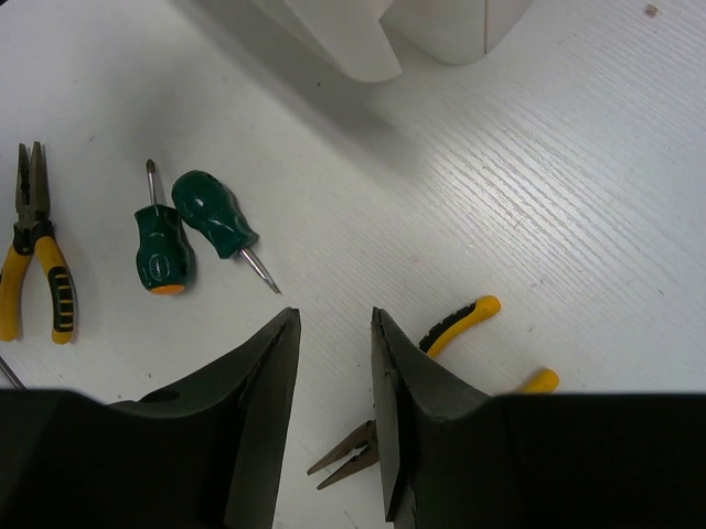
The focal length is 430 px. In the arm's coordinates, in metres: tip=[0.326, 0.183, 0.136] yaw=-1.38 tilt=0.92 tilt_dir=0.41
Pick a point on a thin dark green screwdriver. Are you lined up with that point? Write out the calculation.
Thin dark green screwdriver: at (204, 203)
Spot straight below the gripper: (399, 298)
Gap right in the image ≈ -0.120 m
Gap up in the image ≈ 0.059 m
Image right, in the arm's axes = (cos(yaw), sin(yaw)) = (cos(-1.38), sin(-1.38)) = (0.190, -0.982)
Image up, in the arm's axes = (-sin(yaw), cos(yaw)) = (0.982, 0.190)
Move = gap right · image right + gap up · image up = -0.120 · (0.190, -0.982) + 0.059 · (0.982, 0.190) = (0.035, 0.129) m
Target = tip + move = (0.326, 0.183) + (0.035, 0.129) = (0.361, 0.312) m
Distance to move = √(0.035² + 0.129²) = 0.134 m
Lined up (within 0.02 m)? 0.134 ≥ 0.02, so no
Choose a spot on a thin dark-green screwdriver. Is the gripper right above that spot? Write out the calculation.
Thin dark-green screwdriver: at (162, 259)
Spot straight below the gripper: (399, 298)
Gap right in the image ≈ -0.153 m
Gap up in the image ≈ 0.024 m
Image right, in the arm's axes = (cos(yaw), sin(yaw)) = (cos(-1.38), sin(-1.38)) = (0.190, -0.982)
Image up, in the arm's axes = (-sin(yaw), cos(yaw)) = (0.982, 0.190)
Move = gap right · image right + gap up · image up = -0.153 · (0.190, -0.982) + 0.024 · (0.982, 0.190) = (-0.006, 0.155) m
Target = tip + move = (0.326, 0.183) + (-0.006, 0.155) = (0.320, 0.338) m
Distance to move = √((-0.006)² + 0.155²) = 0.155 m
Lined up (within 0.02 m)? 0.155 ≥ 0.02, so no
